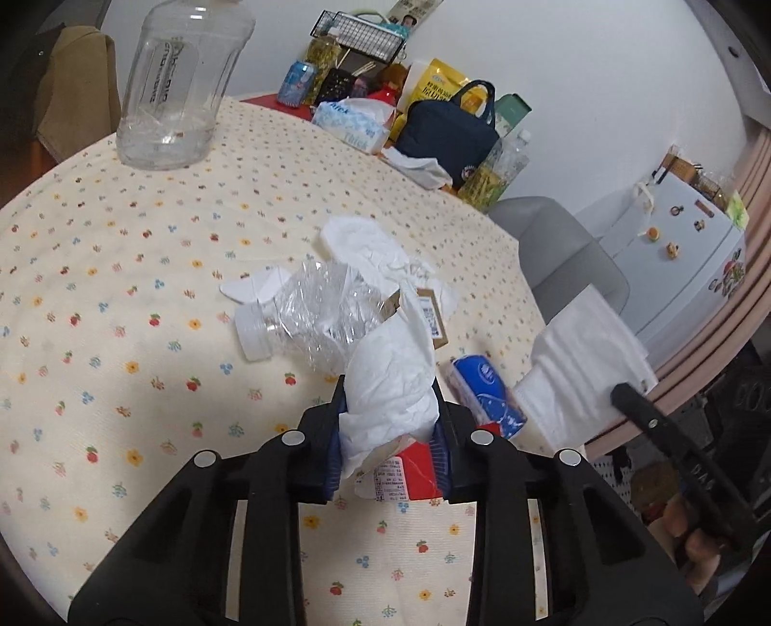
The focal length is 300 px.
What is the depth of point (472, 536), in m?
0.143
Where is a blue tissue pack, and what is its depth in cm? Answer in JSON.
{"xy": [480, 390], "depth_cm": 20.5}
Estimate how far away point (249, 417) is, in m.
0.133
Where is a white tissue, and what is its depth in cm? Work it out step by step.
Location: (392, 368)
Opposite edges: (344, 382), (435, 376)
Span in the image = √((435 - 344)² + (382 - 376)²) = 91 px
Physical span ≈ 3.1 cm
Depth = focal length × physical span / span in the image = 300 × 3.1 / 91 = 10.2 cm
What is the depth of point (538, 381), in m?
0.197
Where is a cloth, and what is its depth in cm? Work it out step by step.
Location: (357, 242)
Opposite edges: (329, 221), (451, 314)
Span in the image = √((451 - 329)² + (314 - 221)²) = 153 px
Physical span ≈ 13.9 cm
Depth = focal length × physical span / span in the image = 300 × 13.9 / 153 = 27.3 cm
